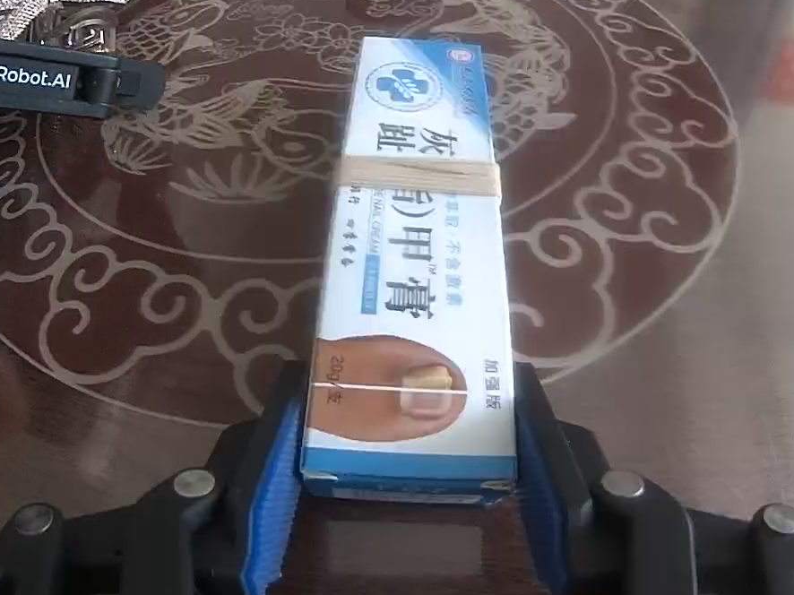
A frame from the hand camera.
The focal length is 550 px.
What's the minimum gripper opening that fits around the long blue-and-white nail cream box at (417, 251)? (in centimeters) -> ~4.0 centimeters
